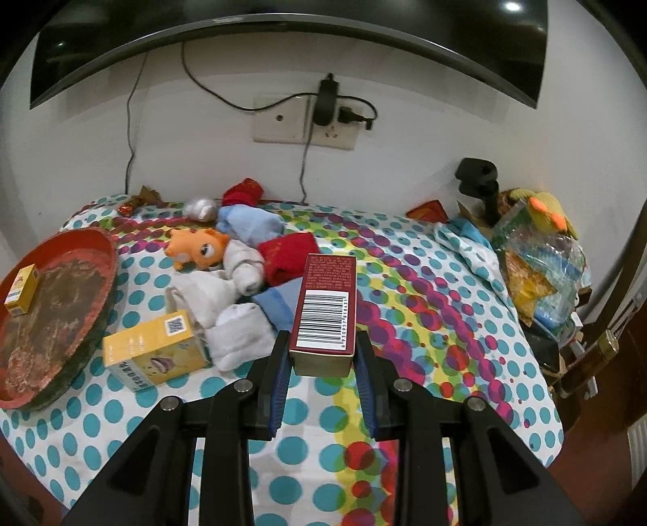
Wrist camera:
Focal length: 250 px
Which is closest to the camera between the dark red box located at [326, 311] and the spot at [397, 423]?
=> The spot at [397, 423].
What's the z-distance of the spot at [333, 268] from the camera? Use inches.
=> 5.3 in.
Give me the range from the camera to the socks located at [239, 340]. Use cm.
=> 18.6 cm.
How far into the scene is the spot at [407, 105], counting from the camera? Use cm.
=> 32.6 cm.
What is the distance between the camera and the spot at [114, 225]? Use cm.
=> 32.4 cm.
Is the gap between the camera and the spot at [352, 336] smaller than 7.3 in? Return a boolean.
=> True
